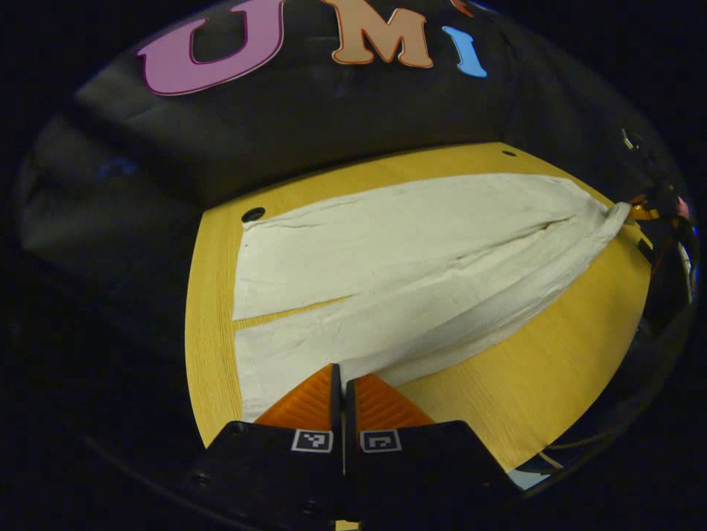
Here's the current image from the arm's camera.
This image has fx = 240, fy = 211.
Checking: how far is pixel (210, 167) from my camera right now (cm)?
Its depth is about 43.5 cm.
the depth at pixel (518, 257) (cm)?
Close to 25.3 cm.
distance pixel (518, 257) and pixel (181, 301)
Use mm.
Straight line: 785 mm.
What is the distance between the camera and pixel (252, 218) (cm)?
41.2 cm.
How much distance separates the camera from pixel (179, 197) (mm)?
Somewhere near 437 mm.
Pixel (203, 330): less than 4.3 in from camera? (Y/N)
N.
